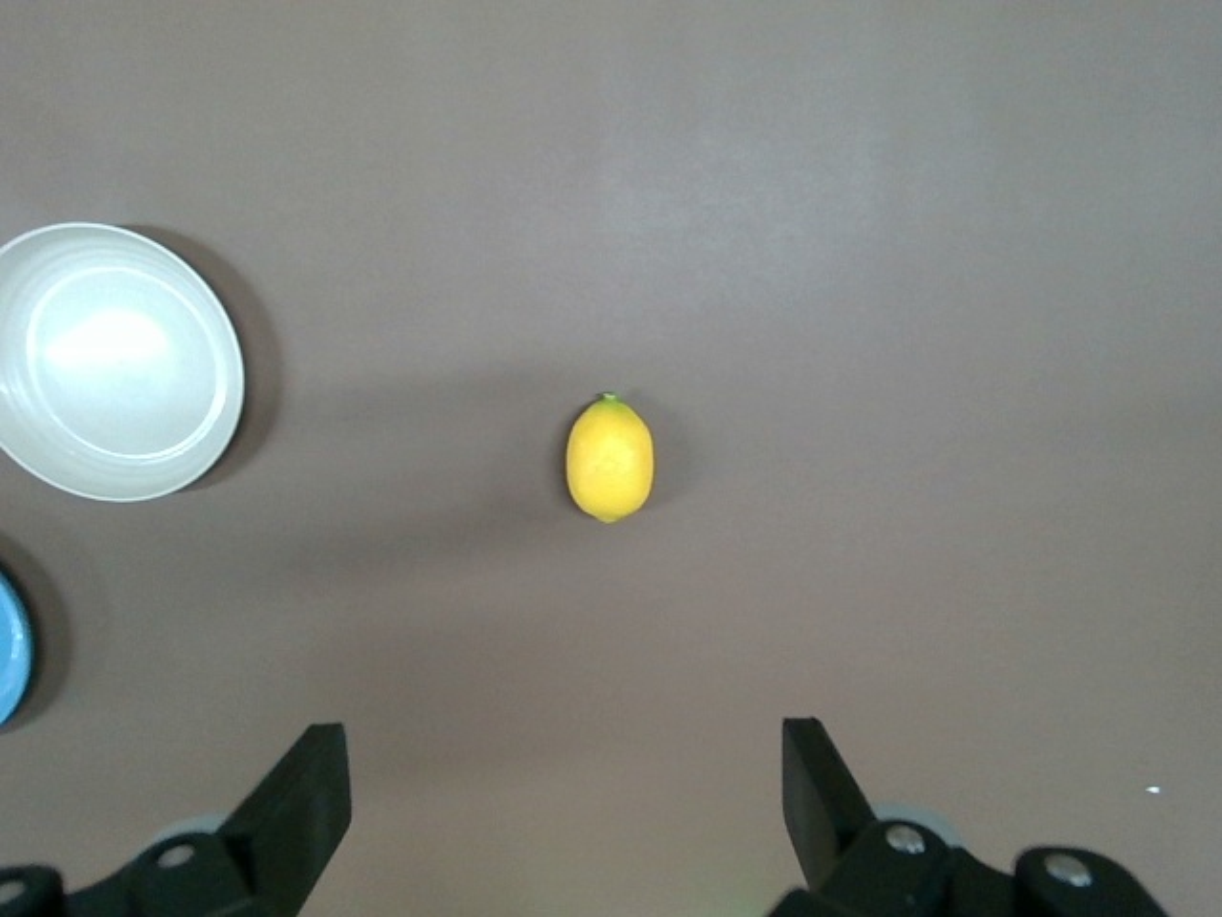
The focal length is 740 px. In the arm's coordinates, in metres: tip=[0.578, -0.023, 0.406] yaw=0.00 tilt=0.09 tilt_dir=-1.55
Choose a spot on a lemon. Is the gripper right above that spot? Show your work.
Lemon: at (608, 463)
Spot straight below the gripper: (593, 441)
Error right in the image ≈ 0.010 m
Error up in the image ≈ -0.014 m
Image right, in the arm's axes = (cos(yaw), sin(yaw)) = (cos(0.00), sin(0.00)) = (1.000, 0.000)
Image up, in the arm's axes = (-sin(yaw), cos(yaw)) = (0.000, 1.000)
Move = error right * image right + error up * image up = 0.010 * (1.000, 0.000) + (-0.014) * (0.000, 1.000) = (0.010, -0.014) m
New position = tip + move = (0.578, -0.023) + (0.010, -0.014) = (0.588, -0.037) m
Length of the move = sqrt(0.010^2 + (-0.014)^2) = 0.017 m
Lined up (within 0.02 m)? 0.017 < 0.02, so yes
